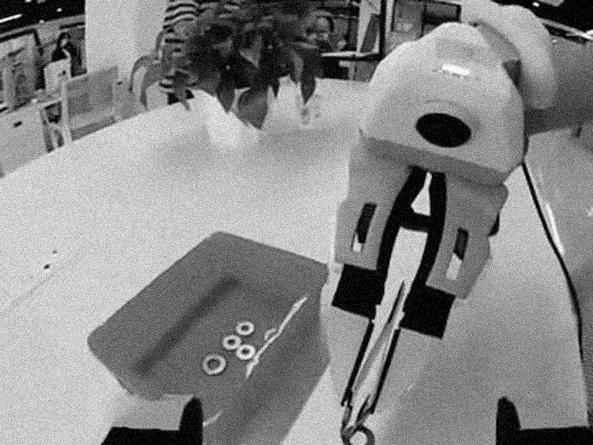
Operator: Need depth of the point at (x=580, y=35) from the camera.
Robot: Around 388.5 cm.
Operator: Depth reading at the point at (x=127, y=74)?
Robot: The camera is 268.1 cm from the point at (x=127, y=74).
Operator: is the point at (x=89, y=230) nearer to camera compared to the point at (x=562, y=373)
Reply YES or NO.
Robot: NO
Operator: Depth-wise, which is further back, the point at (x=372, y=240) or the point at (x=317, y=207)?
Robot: The more distant is the point at (x=317, y=207).
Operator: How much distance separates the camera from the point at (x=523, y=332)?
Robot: About 26.6 cm.
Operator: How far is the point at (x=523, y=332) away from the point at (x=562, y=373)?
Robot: Somewhere around 5.9 cm.
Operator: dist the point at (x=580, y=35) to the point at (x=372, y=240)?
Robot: ~694.2 cm
